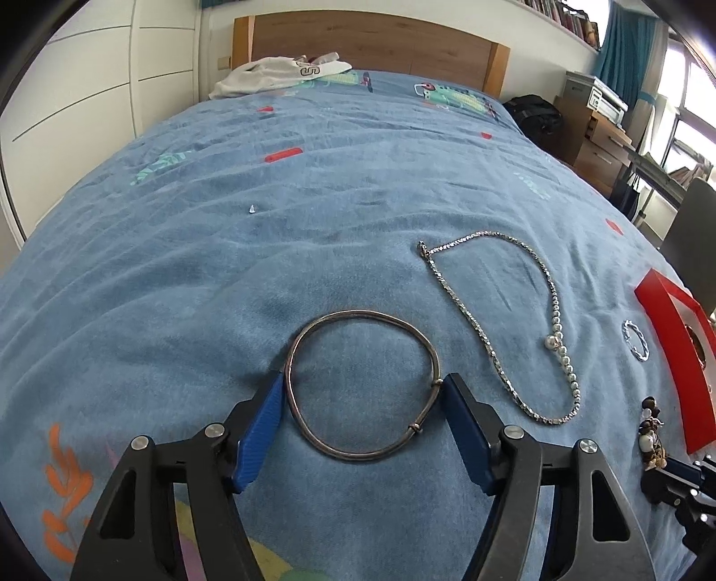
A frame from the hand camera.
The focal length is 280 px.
Operator: Guess how far the blue bedspread seen at (224, 250) is from the lens. In m, please.
Robot: 0.149 meters.
Operator: Tell me the distance from the viewpoint to point (506, 415). In m, please.
Robot: 0.106 meters.
Operator: The blue bedspread seen at (224, 250) from point (581, 435), distance (m)?
Robot: 0.228 meters.
Operator: For point (544, 332) and point (198, 119), which is farther from the camera?
Robot: Point (198, 119).
Operator: Is it point (313, 191) or point (217, 442) that's closer to the camera?
Robot: Point (217, 442).
